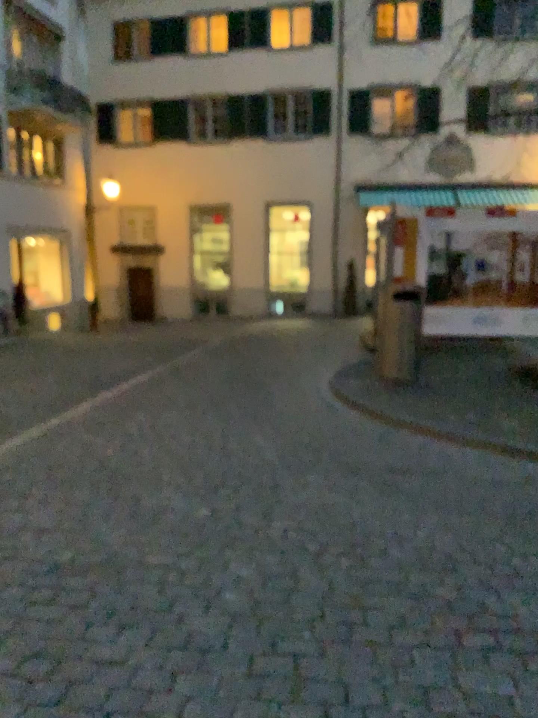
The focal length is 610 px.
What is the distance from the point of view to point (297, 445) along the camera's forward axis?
189 inches

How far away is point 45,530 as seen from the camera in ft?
10.9

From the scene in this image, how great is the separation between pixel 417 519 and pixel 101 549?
175cm

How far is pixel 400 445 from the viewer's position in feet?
15.8

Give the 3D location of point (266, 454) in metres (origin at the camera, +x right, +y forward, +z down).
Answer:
(-0.01, 4.62, 0.78)

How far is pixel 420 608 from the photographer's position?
2.54 m

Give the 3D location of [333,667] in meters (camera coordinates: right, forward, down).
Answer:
(0.23, 2.16, 1.12)

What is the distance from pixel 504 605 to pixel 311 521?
116 cm

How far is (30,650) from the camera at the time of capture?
227 centimetres

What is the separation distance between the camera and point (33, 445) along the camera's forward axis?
4918 mm

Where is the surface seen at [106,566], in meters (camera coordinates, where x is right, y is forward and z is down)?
(-0.77, 2.90, 1.03)

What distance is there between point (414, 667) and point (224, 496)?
1834mm

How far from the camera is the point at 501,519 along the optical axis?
3.48 metres

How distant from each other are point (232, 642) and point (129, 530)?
3.88ft

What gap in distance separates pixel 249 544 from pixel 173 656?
37.8 inches

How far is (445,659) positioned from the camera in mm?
2219

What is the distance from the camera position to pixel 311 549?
3.10 m
